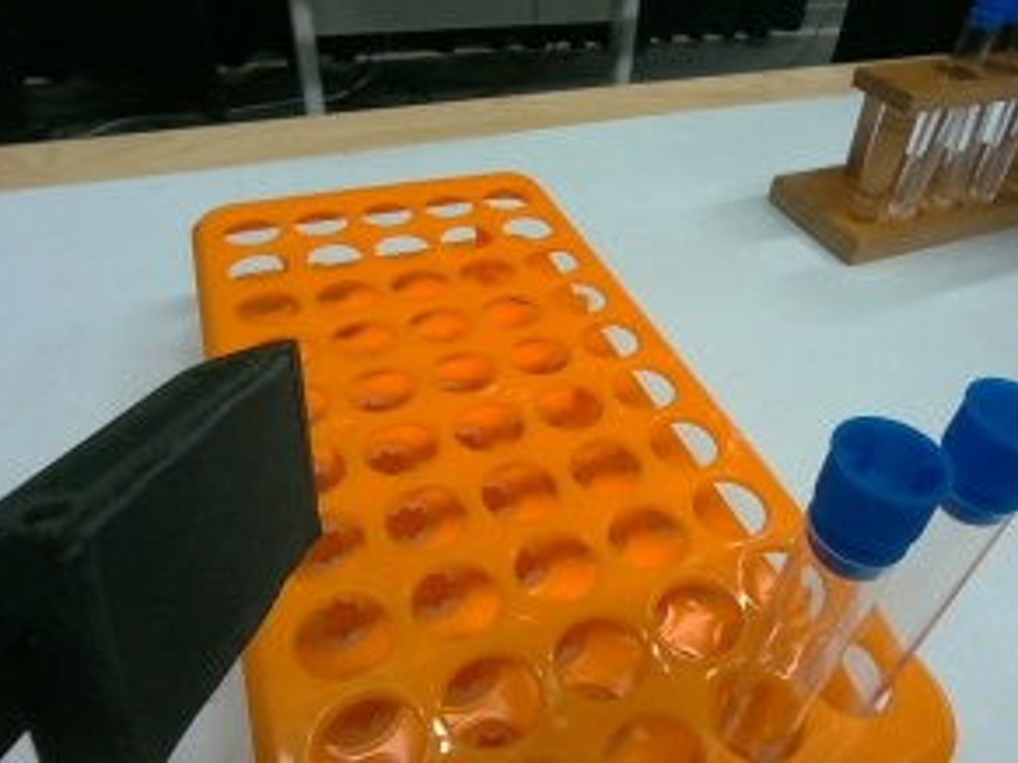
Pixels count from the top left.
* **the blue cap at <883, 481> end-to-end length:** 0.022 metres
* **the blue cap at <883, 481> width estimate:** 0.015 metres
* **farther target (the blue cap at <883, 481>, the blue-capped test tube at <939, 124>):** the blue-capped test tube
